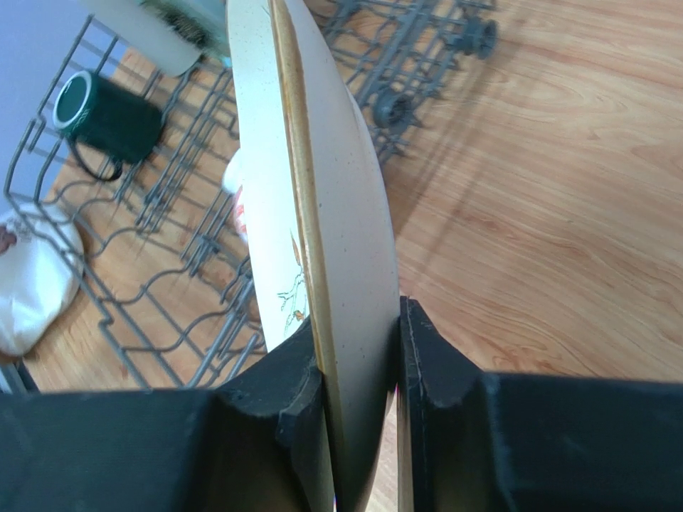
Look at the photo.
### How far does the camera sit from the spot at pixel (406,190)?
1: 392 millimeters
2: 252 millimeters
1

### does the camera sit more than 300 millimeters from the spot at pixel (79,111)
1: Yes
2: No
1

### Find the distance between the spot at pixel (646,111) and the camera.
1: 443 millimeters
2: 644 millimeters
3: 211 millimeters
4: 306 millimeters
4

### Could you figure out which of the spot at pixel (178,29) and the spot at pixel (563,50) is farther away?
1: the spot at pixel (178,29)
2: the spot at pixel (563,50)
1

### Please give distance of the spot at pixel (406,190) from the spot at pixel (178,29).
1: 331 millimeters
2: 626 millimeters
1

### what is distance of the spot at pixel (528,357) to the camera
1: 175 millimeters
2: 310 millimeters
2

